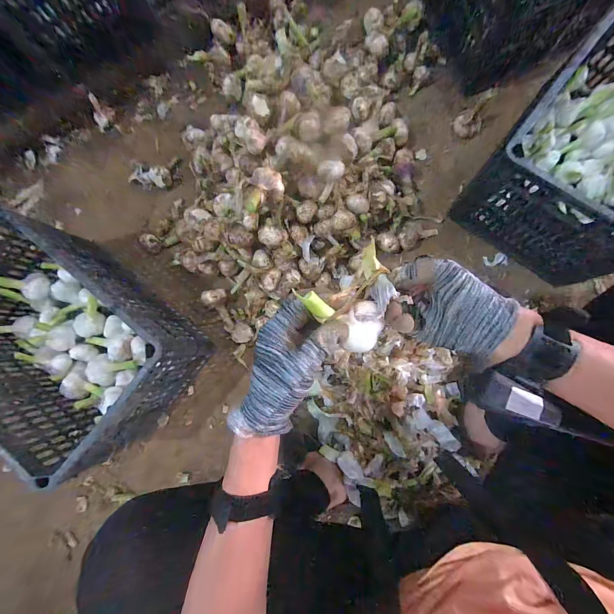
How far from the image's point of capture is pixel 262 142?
0.553 metres

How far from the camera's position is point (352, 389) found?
1.957 feet

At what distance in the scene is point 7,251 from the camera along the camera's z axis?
0.587 metres

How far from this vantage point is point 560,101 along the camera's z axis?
58.7 centimetres

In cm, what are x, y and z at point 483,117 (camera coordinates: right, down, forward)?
(40.7, -43.7, 64.1)

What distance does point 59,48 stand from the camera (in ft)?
2.035

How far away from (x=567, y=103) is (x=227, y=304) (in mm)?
854

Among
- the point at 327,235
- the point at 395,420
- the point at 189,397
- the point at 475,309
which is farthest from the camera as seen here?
the point at 189,397

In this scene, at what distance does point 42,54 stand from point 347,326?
91.4 centimetres

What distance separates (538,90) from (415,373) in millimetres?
680

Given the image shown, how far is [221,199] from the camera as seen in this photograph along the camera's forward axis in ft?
1.968

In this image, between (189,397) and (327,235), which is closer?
(327,235)

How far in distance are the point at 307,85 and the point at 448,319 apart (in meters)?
0.567

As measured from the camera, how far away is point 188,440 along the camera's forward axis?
0.678m

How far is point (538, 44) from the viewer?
22.37 inches

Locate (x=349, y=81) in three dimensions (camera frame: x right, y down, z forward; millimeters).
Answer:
(96, -509, 630)

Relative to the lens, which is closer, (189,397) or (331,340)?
(331,340)

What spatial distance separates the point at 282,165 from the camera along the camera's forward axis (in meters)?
0.565

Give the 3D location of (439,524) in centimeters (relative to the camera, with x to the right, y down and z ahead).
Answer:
(23.7, 39.0, 50.1)

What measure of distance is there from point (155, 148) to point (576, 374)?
1.012 metres

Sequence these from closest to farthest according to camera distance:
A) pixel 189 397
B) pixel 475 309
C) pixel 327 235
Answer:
pixel 475 309
pixel 327 235
pixel 189 397

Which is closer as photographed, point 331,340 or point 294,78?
point 331,340

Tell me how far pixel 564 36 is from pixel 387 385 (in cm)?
77.7
